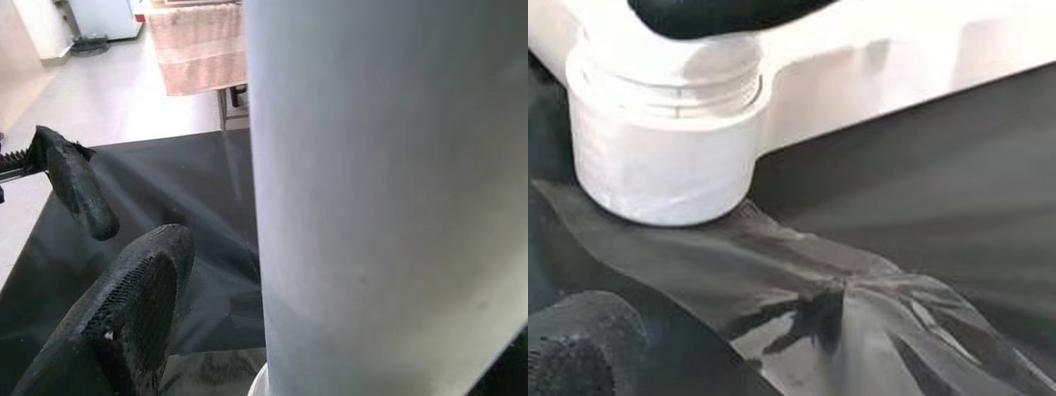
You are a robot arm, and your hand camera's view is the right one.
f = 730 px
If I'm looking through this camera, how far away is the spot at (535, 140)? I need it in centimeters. Depth: 24.2 centimeters.
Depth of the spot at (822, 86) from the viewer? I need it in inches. 10.4 inches from the camera.
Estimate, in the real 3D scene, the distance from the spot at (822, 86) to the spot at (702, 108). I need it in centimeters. Just about 7.3 centimeters.
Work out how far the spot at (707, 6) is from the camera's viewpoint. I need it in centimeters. It's 12.5 centimeters away.
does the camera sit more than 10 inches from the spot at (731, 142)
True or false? false
